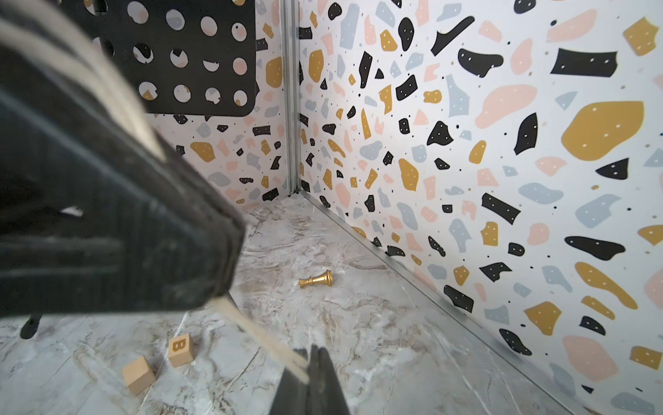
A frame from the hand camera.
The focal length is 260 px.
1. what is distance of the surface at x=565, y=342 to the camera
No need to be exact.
16in.
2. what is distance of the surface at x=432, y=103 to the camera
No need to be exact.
18in.
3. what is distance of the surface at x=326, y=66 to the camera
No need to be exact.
23in.
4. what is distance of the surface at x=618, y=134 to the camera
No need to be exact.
12in.
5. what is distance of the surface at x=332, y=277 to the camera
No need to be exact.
20in.
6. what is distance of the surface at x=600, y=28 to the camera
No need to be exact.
12in.
